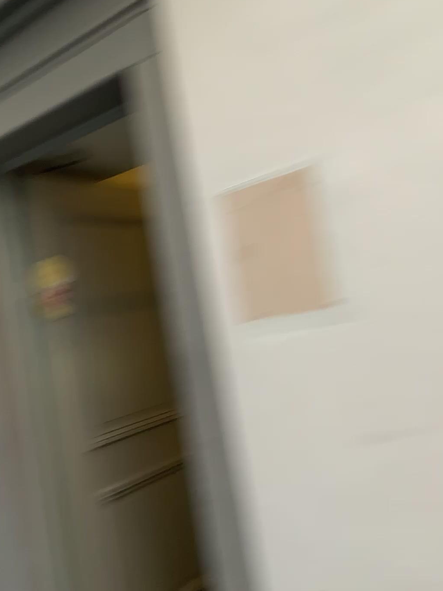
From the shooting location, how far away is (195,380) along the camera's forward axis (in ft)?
6.16

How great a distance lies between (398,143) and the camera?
144 centimetres

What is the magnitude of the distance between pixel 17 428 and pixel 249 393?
1400mm

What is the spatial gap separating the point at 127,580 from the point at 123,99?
216cm

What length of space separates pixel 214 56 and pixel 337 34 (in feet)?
1.18

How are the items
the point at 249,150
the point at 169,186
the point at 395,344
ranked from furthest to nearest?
the point at 169,186 → the point at 249,150 → the point at 395,344

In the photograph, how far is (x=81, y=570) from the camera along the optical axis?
2.91m

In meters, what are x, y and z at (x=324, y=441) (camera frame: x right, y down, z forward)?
(0.24, 0.33, 1.61)

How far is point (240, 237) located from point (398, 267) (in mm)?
428

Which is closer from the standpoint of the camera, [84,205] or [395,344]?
[395,344]

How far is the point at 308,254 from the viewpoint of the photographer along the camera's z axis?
160 cm

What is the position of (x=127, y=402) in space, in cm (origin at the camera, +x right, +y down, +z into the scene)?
(-45, 51, 333)

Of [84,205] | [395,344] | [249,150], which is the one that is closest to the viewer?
[395,344]

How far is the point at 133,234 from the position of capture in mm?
3603

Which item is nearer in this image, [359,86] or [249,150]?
[359,86]

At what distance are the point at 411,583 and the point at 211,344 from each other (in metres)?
0.72

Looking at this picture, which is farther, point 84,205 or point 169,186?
point 84,205

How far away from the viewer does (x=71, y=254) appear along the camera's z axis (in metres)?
3.16

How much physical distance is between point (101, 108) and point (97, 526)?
1.81 meters

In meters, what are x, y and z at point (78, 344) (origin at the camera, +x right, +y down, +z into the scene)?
(-0.64, 0.22, 3.11)

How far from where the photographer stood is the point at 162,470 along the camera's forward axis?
11.5 ft

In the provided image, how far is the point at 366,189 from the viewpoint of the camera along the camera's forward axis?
58.8 inches

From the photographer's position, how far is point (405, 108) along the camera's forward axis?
4.66ft
